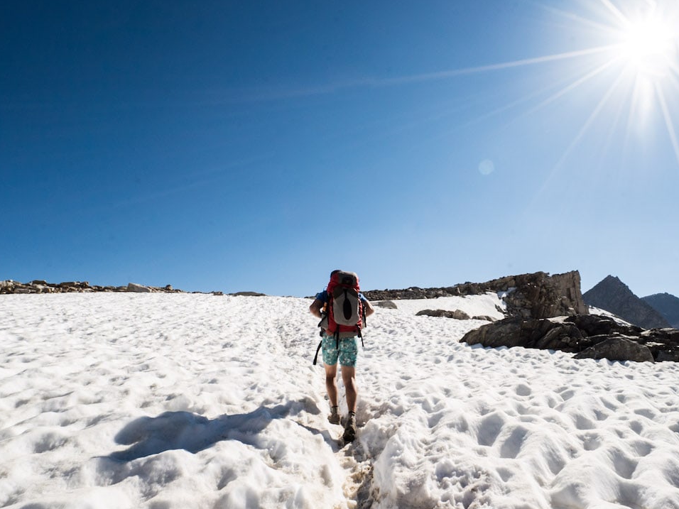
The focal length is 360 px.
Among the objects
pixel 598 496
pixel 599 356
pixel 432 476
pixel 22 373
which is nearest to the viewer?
pixel 598 496

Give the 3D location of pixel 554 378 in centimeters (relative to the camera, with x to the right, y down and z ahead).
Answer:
(477, 276, 747)

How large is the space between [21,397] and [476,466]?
6286 mm

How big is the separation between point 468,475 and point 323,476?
169cm

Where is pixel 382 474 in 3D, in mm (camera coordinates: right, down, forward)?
(553, 2687, 4343)

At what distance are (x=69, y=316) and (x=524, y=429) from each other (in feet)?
53.3

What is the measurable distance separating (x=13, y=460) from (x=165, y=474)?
143 cm

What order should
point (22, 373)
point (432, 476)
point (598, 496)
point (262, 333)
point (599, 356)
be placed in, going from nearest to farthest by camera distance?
1. point (598, 496)
2. point (432, 476)
3. point (22, 373)
4. point (599, 356)
5. point (262, 333)

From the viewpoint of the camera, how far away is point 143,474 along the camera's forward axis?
376 cm

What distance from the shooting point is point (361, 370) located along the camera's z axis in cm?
906

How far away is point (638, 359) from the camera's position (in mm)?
9211

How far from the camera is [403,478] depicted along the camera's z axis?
4.03 metres

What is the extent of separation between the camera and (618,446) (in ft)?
13.2

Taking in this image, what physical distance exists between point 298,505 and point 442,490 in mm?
1489

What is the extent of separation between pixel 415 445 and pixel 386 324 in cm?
1296

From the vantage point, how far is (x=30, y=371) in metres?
6.92

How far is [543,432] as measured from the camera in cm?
440

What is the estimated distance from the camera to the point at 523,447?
167 inches

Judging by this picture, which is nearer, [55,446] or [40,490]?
[40,490]

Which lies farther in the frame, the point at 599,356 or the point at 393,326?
the point at 393,326

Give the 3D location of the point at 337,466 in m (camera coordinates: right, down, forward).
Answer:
(0.02, 2.78, 4.74)

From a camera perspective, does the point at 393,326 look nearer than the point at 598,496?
No

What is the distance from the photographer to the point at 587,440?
4333 millimetres
